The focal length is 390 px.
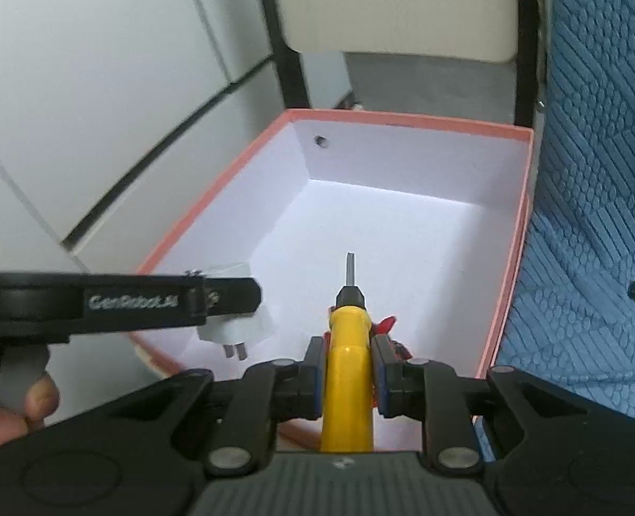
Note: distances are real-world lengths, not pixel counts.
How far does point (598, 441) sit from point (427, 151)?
1.273 feet

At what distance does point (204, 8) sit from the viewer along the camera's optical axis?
471 millimetres

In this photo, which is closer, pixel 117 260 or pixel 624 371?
pixel 624 371

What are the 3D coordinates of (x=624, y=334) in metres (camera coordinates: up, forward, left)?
(-0.074, 0.281, -0.293)

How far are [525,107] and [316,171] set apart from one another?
0.274 m

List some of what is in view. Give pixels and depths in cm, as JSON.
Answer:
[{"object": "yellow screwdriver", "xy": [347, 353], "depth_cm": 12.0}]

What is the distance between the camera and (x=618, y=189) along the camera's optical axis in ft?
0.982

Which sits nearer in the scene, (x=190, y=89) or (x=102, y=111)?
(x=102, y=111)

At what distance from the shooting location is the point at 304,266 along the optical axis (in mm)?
485

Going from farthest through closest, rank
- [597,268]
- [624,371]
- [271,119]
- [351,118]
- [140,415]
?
1. [271,119]
2. [351,118]
3. [597,268]
4. [624,371]
5. [140,415]

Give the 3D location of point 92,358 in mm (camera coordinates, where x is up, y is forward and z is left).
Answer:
(-136, 454, 310)

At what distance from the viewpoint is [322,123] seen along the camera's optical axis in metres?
0.450

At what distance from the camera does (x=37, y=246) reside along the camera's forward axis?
36.6 cm

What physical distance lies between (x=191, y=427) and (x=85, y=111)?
0.450 m

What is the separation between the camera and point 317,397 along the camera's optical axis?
0.090m

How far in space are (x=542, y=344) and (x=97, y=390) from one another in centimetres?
55.6

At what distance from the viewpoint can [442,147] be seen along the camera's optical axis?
15.25 inches

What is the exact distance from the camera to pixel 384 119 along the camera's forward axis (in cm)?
41.0
